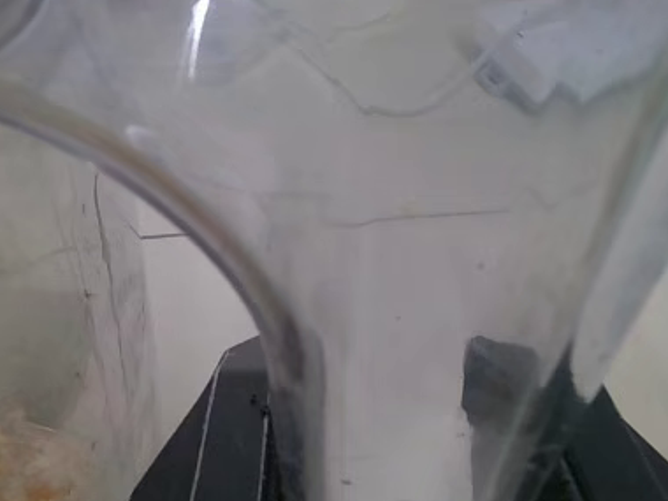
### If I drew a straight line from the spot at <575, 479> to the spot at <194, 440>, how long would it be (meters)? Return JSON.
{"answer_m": 0.037}

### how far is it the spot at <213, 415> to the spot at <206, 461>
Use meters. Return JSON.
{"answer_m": 0.006}

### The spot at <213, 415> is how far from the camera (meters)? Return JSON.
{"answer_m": 0.068}

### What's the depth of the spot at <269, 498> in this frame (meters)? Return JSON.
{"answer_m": 0.062}

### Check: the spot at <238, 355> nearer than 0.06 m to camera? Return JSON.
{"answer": false}

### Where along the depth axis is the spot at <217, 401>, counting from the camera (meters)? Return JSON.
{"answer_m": 0.070}

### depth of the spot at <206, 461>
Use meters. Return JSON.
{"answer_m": 0.064}

